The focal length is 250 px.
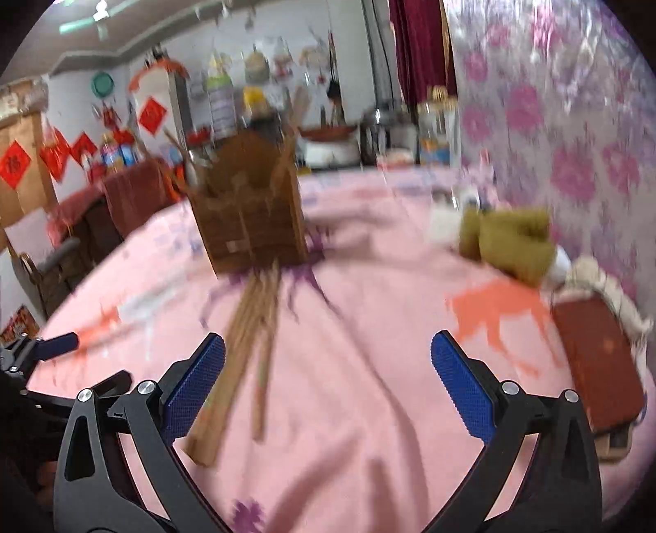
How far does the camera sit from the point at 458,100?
547 millimetres

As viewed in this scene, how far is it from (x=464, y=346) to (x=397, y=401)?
0.274 ft

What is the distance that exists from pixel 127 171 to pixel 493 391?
2151 millimetres

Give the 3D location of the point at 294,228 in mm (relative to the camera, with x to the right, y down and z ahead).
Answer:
(-44, -45, 325)

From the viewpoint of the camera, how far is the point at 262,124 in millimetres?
345

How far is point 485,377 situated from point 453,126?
823 millimetres

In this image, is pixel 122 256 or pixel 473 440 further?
pixel 122 256

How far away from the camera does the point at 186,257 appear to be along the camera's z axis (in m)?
0.42

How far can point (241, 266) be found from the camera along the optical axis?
0.35 m

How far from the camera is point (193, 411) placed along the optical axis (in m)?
0.07

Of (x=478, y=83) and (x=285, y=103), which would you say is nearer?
(x=478, y=83)

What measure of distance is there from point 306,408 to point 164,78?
2.86 m

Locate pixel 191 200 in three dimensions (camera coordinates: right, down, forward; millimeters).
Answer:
(-184, -84, 297)

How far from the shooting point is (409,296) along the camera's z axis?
0.879 ft

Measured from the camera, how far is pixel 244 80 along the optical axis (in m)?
1.93

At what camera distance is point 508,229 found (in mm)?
244

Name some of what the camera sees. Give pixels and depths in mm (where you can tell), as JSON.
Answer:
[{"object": "dark red box", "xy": [597, 365]}, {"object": "brown wooden holder", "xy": [253, 222], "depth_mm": 318}]
